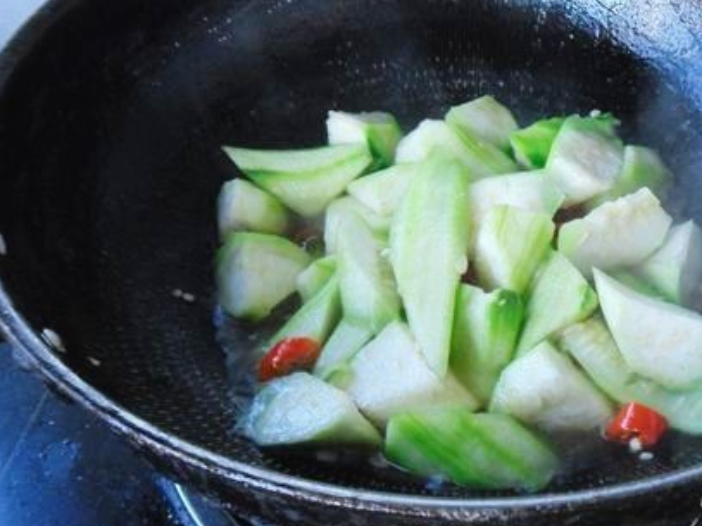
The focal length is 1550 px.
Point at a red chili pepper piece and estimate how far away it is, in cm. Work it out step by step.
Pixel: (288, 357)
Endpoints: (257, 373), (318, 344)
Size in pixels = √((318 − 257)² + (373 − 344)²) = 68 px
Physical size ≈ 2.2 cm
Distance = focal length × physical size ÷ size in pixels = 1550 × 2.2 ÷ 68 = 50.1 cm
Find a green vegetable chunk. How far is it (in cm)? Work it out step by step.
Pixel: (432, 254)
Endpoints: (432, 368), (435, 159)
Size in pixels = √((435 − 432)² + (368 − 159)²) = 209 px
Physical size ≈ 7.1 cm
Distance = focal length × physical size ÷ size in pixels = 1550 × 7.1 ÷ 209 = 52.7 cm
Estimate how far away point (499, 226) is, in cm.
52.4
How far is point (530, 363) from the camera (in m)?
0.50
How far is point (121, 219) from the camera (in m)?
0.53
